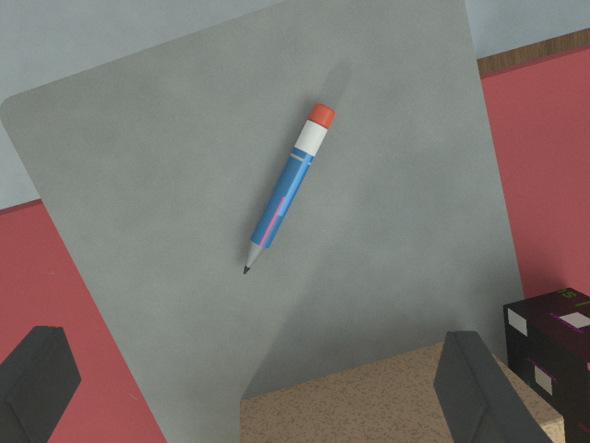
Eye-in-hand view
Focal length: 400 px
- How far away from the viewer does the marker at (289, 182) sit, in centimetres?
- Around 21.4 cm.
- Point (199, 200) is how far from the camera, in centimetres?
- 22.2 cm from the camera.
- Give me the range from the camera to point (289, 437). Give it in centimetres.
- It's about 21.5 cm away.
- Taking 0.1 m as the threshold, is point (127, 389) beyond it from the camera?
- yes
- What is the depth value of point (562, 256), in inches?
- Maybe 10.3 in.
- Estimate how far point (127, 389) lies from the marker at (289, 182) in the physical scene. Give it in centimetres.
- They're about 16.0 cm apart.
